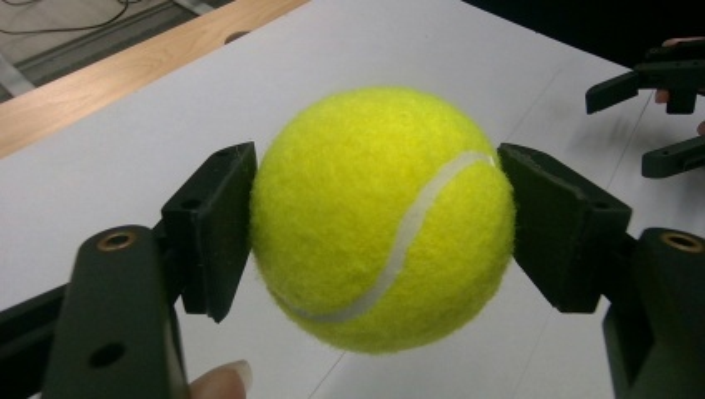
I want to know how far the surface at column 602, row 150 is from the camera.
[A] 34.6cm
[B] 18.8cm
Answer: [A] 34.6cm
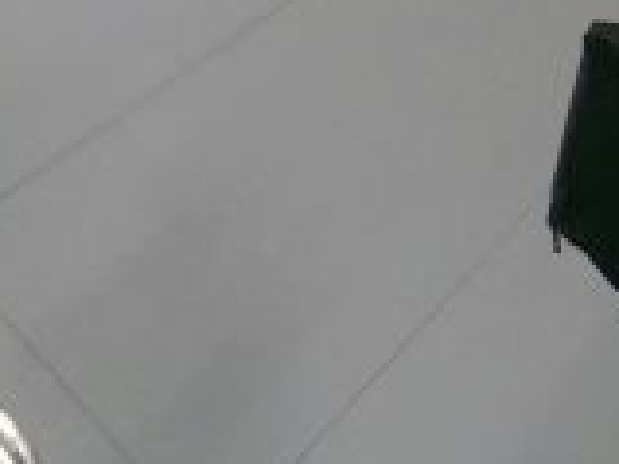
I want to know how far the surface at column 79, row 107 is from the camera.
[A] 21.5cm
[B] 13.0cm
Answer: [A] 21.5cm
